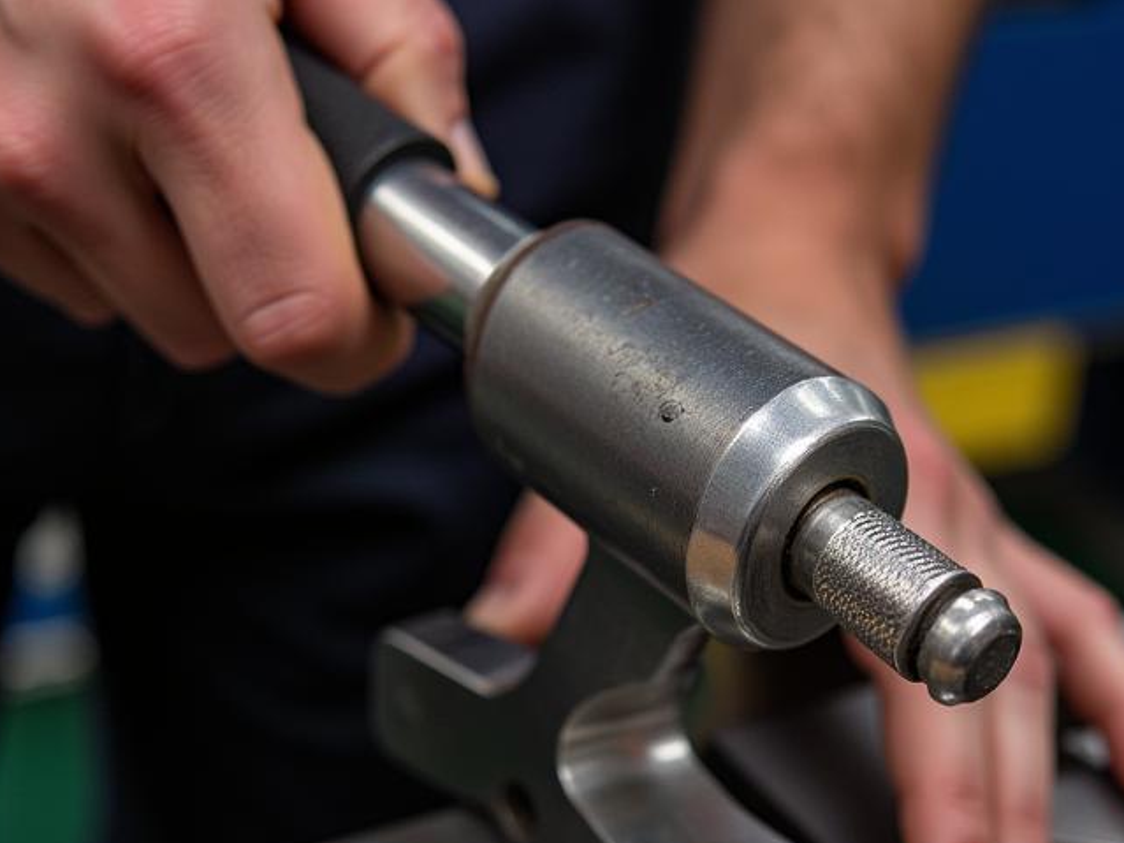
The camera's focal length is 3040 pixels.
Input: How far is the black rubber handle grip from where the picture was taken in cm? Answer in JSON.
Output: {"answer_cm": 58.6}
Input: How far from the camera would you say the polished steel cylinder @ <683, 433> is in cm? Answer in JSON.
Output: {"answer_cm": 50.8}
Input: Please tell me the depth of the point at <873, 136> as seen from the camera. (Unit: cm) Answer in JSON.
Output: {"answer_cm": 75.4}
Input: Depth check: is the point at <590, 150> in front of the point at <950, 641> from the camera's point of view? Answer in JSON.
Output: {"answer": false}
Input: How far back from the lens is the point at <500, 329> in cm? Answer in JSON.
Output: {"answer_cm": 54.3}
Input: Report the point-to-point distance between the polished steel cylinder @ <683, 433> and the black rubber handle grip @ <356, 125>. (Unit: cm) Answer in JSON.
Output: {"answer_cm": 11.9}
